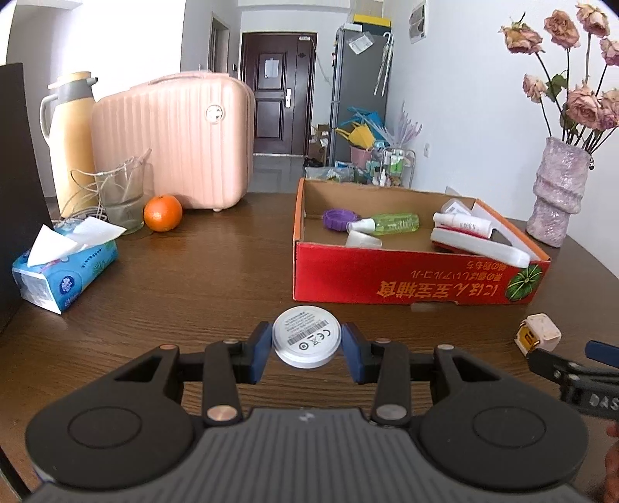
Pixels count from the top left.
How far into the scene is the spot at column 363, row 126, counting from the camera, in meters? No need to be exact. About 2.41 m.
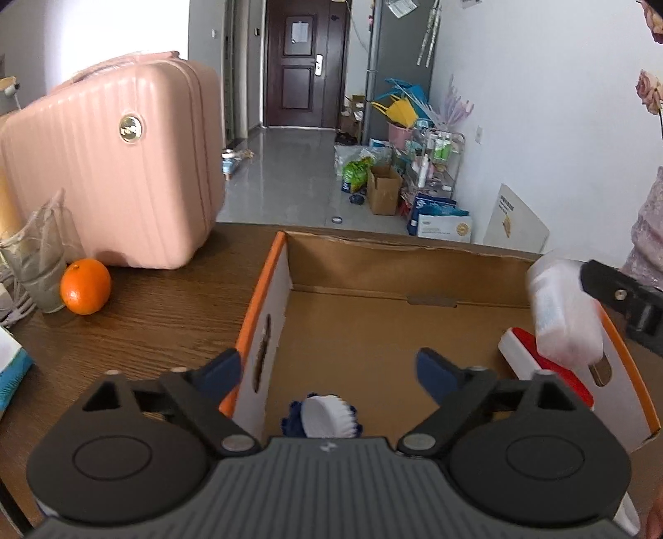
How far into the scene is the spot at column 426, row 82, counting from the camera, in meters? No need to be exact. About 2.26 m.
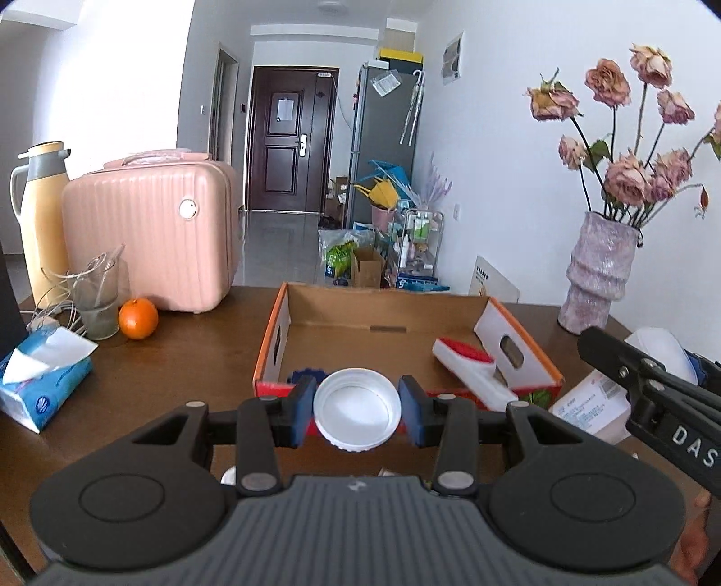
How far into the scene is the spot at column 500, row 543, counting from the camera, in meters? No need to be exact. About 0.04 m.
